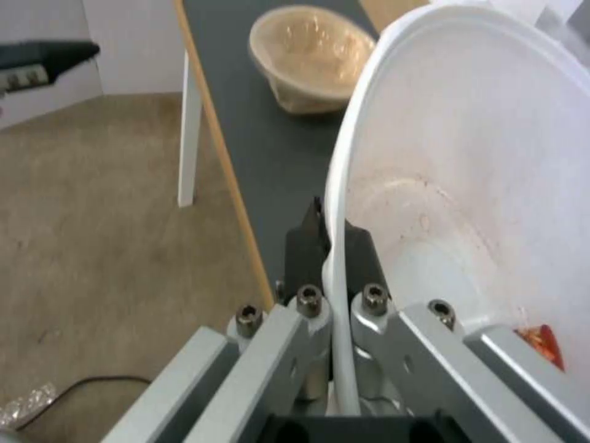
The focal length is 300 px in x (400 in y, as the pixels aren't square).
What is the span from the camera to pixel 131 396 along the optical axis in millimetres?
881

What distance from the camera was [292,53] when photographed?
1.542 feet

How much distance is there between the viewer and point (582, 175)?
179 millimetres

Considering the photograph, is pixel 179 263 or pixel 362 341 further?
pixel 179 263

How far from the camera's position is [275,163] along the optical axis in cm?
42.3

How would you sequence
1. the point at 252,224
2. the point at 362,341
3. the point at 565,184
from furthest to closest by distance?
the point at 252,224 > the point at 565,184 > the point at 362,341

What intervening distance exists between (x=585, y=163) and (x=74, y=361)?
1.143m

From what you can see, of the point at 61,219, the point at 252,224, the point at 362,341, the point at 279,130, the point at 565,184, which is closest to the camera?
the point at 362,341

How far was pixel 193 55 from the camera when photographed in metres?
0.462

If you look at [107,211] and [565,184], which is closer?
[565,184]

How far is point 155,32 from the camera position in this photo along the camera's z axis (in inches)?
47.06

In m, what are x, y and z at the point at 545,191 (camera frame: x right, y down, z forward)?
(0.164, -0.015, 0.193)

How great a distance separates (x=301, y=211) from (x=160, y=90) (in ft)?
4.052

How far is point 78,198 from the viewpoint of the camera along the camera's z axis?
3.581 ft

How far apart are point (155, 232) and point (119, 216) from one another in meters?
0.138

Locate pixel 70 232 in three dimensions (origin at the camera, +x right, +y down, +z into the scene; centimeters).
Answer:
(-78.5, 3.0, 103.5)

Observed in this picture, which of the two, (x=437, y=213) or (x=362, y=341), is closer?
(x=362, y=341)

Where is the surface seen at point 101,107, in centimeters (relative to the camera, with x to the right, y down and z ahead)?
(-83.0, -36.3, 127.3)

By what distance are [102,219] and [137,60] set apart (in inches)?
20.90

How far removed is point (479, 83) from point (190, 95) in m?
0.765

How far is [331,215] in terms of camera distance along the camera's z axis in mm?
115

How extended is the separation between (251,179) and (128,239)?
2.861 feet

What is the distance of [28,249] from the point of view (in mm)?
980
